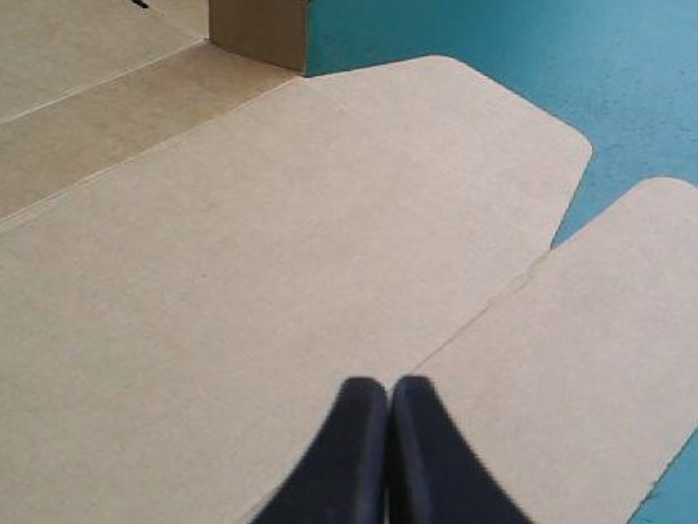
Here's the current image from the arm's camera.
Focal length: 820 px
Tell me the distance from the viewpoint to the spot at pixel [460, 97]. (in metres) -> roughly 0.499 m
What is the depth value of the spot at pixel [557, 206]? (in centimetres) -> roughly 42.7 cm
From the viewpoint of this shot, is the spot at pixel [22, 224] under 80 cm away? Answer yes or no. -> yes
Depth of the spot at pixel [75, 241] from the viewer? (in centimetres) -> roughly 38.6 cm
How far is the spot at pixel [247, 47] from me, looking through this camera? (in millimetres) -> roughly 509 mm
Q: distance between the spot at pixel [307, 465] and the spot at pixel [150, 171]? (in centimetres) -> roughly 35.2 cm
